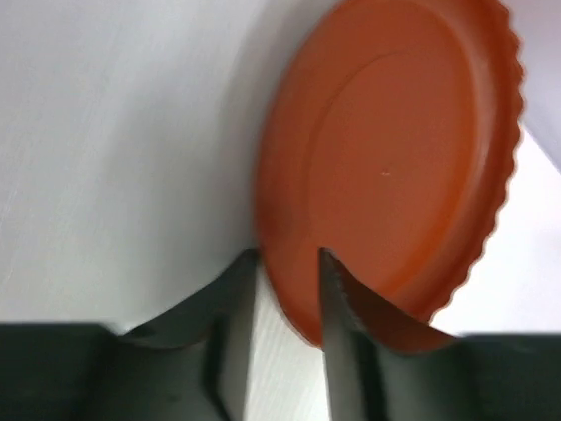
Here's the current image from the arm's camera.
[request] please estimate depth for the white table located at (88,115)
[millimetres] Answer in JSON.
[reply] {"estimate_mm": 99}
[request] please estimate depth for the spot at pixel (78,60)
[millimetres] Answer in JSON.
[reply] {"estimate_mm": 94}
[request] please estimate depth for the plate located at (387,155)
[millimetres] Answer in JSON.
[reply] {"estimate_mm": 175}
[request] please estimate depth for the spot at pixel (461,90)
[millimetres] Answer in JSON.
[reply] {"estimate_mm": 195}
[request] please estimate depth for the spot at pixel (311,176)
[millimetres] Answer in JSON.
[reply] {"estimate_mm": 152}
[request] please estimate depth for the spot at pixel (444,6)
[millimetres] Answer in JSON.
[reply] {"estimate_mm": 171}
